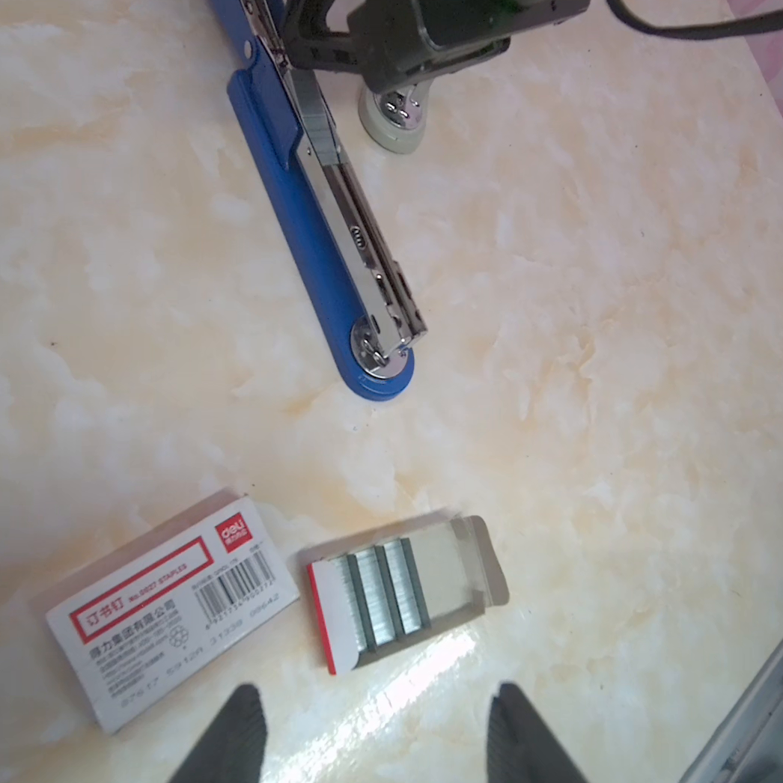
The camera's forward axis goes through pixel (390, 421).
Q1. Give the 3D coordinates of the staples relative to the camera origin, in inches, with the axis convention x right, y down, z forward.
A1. [0.1, 2.5, 8.1]

